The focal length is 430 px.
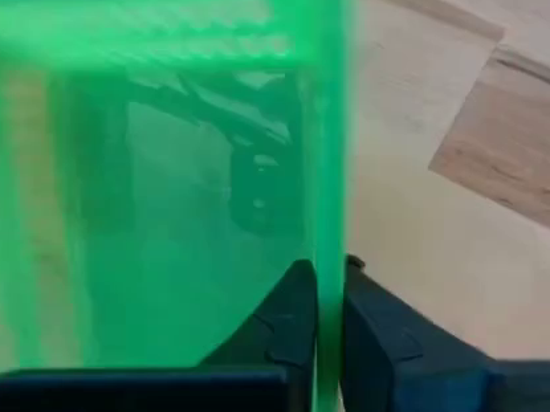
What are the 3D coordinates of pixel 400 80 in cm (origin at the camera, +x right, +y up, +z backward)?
(3.7, 3.7, -12.7)

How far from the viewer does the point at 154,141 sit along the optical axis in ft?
0.48

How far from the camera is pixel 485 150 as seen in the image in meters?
0.13

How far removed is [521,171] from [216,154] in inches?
3.70

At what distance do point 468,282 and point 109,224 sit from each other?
0.410ft

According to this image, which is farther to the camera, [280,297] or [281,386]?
[280,297]

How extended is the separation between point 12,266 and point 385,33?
0.482 feet

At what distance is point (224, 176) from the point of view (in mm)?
144

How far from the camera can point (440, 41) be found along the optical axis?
0.12 m

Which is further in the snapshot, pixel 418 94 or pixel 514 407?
pixel 418 94

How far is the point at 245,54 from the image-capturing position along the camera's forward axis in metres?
0.13

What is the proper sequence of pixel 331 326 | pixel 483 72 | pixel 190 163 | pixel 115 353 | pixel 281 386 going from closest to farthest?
pixel 281 386 → pixel 331 326 → pixel 483 72 → pixel 190 163 → pixel 115 353

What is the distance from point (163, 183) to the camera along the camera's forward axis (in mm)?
149

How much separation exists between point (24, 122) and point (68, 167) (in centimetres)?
2.0

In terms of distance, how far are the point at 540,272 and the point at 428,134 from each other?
0.05 meters

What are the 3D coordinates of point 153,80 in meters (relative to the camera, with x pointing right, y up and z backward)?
(-0.040, 0.042, -0.142)

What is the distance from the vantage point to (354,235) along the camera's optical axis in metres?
0.14

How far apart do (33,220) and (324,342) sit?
0.12 m

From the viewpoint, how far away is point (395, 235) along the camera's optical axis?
0.14m

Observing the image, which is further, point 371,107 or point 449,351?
point 371,107

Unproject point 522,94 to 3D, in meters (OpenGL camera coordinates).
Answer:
(0.070, 0.032, -0.120)

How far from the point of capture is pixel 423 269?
5.42 inches

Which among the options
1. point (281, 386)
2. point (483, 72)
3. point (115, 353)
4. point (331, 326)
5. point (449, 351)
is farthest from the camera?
point (115, 353)
